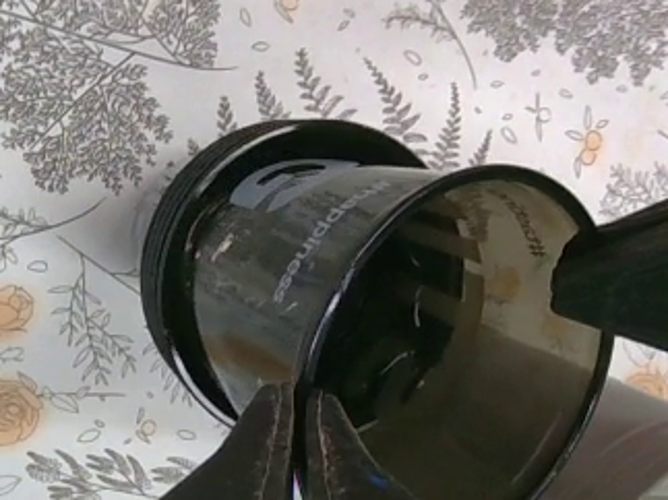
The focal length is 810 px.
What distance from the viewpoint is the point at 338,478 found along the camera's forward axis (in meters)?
0.10

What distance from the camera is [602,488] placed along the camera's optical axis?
0.768 ft

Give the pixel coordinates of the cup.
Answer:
(346, 321)

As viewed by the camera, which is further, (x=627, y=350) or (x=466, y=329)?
(x=627, y=350)

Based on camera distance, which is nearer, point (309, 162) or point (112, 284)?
point (309, 162)

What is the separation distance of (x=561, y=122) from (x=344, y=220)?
0.843 feet

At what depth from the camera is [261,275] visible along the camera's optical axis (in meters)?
0.17

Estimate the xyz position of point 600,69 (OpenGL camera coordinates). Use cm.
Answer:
(12.4, 8.4, -38.9)

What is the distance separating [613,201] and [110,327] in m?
0.25

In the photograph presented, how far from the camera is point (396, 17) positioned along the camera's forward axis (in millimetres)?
343

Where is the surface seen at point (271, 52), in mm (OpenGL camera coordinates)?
(-25, 77, -324)

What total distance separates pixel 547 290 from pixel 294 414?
0.08 m

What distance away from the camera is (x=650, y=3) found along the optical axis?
0.40 m

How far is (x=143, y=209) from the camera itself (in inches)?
12.28

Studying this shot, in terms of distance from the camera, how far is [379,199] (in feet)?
0.51

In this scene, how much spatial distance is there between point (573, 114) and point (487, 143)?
4.9 centimetres

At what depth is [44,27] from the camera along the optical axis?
289 mm

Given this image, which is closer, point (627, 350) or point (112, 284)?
point (112, 284)
